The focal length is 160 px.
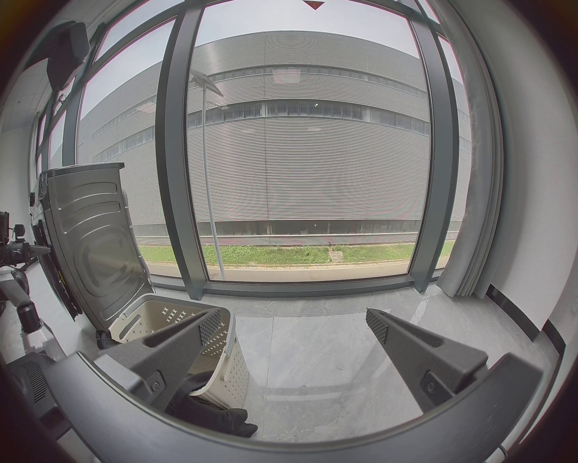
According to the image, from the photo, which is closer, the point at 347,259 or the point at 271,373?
the point at 271,373

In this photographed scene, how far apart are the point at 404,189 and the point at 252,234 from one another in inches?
36.46

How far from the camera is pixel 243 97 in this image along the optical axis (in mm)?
606

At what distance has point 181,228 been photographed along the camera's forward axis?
2.331 ft

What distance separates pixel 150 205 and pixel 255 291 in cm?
86.3

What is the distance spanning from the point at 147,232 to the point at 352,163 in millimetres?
1349

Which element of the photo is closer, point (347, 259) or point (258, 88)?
point (258, 88)

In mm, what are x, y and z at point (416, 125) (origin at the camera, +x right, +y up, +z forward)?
(735, 618, 640)

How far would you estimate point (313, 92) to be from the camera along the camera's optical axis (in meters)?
0.603

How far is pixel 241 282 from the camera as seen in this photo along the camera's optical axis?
961mm

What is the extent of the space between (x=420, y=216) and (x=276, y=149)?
37.95 inches

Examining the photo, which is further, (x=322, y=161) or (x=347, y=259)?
(x=347, y=259)

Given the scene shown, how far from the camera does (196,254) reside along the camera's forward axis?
0.846 m

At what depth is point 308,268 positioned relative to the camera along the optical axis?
937mm

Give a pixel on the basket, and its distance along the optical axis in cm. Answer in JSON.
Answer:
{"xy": [231, 367], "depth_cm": 29.5}

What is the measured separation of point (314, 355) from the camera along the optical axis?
557 mm

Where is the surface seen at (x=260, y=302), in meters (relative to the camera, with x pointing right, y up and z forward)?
(-0.174, -0.420, 0.873)

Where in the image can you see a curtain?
(475, 241)

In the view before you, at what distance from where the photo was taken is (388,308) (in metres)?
0.767
